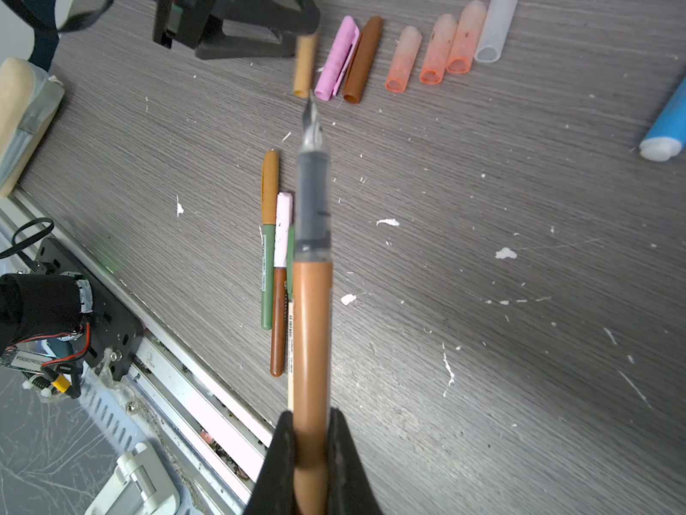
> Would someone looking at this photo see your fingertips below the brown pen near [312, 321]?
yes
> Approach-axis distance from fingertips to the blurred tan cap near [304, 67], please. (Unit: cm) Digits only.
21.0
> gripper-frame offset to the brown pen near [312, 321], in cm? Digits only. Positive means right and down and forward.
(0.1, -3.9, 0.0)
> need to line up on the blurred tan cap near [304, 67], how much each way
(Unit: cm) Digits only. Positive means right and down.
(-0.3, -11.3)
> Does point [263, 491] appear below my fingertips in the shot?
yes
